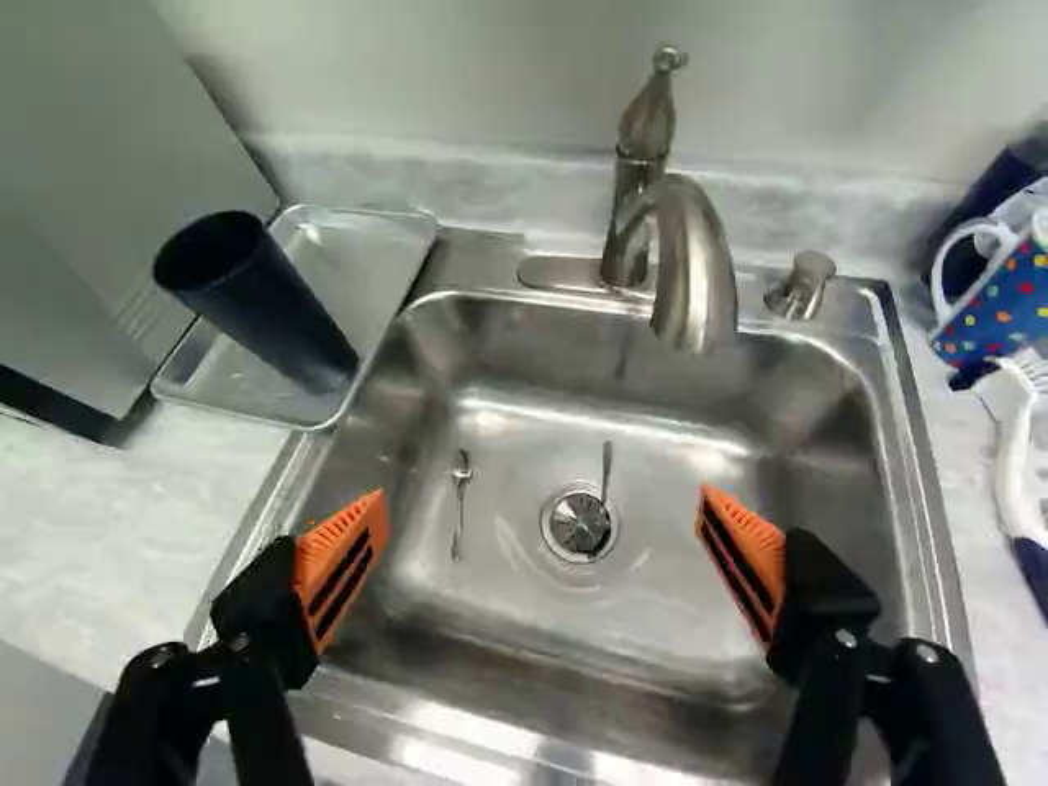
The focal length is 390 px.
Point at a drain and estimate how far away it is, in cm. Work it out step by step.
Pixel: (580, 524)
Edge pixels: (555, 495), (602, 557)
Size in pixels = √((602 - 555)² + (557 - 495)²) = 78 px
Actual size ≈ 10.7 cm
Distance = focal length × actual size / size in pixels = 390 × 10.7 / 78 = 53.5 cm
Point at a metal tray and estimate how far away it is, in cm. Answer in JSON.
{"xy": [357, 257], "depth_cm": 52.9}
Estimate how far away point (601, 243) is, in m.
0.514
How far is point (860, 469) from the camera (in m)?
0.390
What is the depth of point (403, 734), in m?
0.292
